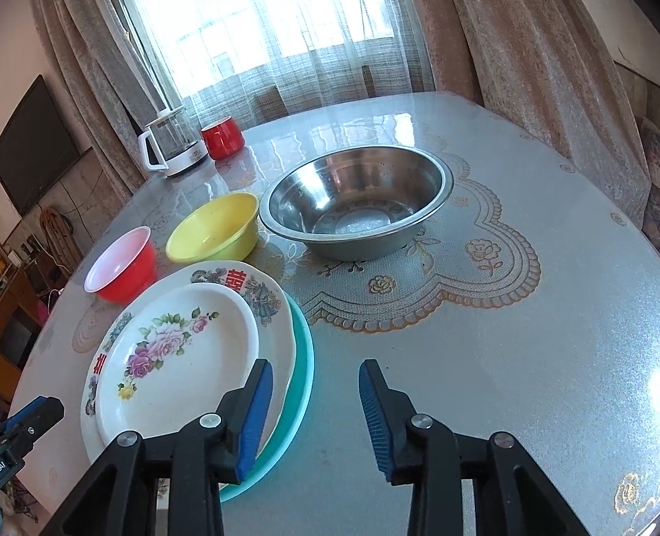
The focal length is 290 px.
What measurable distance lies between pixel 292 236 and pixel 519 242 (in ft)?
0.65

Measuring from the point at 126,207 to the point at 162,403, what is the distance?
0.67 metres

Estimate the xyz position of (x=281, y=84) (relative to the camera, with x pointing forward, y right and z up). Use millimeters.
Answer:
(905, -170, 697)

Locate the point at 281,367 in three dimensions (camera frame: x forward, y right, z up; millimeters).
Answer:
(144, -25, -53)

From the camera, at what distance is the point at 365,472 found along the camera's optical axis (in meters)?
0.13

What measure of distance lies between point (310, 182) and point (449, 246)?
155mm

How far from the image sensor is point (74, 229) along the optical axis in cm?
126.7

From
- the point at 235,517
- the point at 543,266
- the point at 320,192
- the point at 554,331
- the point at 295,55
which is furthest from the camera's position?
the point at 295,55

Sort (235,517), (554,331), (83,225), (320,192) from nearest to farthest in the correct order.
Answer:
(235,517) < (554,331) < (320,192) < (83,225)

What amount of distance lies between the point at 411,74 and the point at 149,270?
1.04 meters

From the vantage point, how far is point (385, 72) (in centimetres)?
85.8

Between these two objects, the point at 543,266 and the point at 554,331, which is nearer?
the point at 554,331

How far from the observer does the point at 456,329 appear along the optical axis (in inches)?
7.00

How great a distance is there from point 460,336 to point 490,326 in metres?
0.02

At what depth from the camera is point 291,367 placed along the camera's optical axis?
142 millimetres

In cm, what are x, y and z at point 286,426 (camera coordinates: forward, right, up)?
(13.2, -2.2, -8.3)

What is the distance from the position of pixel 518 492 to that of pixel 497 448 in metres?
0.02

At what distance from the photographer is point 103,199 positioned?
119.1cm

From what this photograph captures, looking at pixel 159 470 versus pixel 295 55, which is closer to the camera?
pixel 159 470

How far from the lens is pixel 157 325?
0.21 metres

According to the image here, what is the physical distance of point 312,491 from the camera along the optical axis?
123mm

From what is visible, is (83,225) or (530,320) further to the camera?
(83,225)

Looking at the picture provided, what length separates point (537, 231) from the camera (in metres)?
0.22
